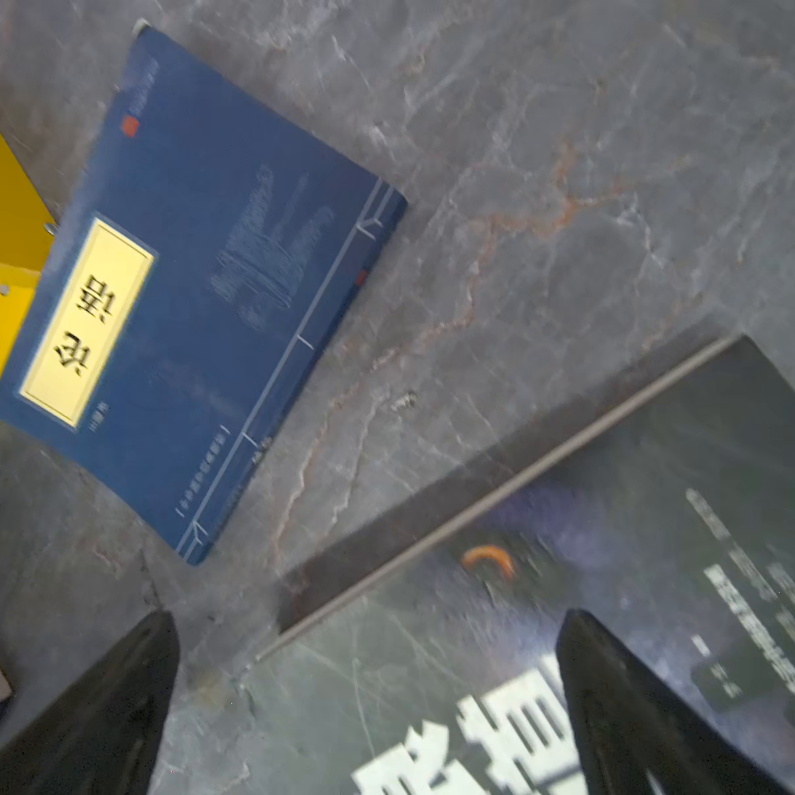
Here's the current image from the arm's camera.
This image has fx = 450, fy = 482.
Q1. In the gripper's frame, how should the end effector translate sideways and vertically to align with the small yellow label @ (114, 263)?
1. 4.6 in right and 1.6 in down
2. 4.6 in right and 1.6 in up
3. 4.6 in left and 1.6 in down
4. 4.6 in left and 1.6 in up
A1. 4.

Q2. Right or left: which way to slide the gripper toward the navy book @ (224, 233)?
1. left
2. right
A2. 1.

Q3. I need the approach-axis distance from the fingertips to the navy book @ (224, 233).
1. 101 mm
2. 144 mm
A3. 2.

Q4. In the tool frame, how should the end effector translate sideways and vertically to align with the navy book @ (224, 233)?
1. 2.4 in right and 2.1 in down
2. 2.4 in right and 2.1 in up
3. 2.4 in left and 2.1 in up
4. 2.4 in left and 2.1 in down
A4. 3.

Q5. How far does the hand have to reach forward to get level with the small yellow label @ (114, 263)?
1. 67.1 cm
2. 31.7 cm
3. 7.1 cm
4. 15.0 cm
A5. 4.

